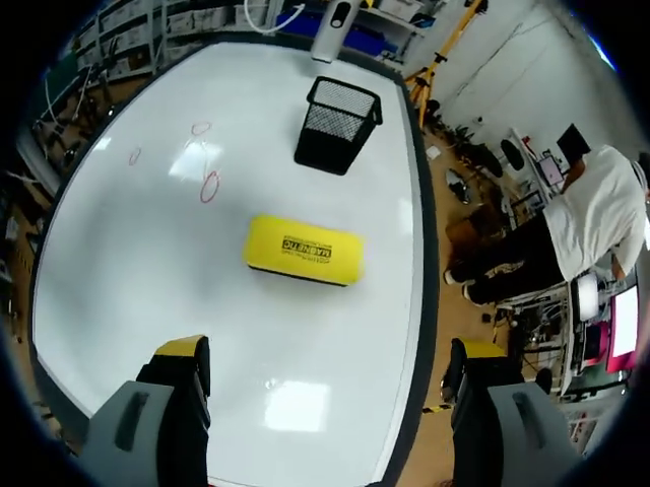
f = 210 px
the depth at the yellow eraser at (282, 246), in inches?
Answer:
Its depth is about 7.4 inches.
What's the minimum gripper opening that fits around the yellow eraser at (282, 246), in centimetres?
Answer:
Around 5.0 centimetres across.
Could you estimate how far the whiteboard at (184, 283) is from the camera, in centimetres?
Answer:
It's about 17.2 centimetres away.
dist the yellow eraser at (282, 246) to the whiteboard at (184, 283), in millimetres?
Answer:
~108 millimetres
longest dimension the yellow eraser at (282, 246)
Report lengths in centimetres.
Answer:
Probably 10.9 centimetres.
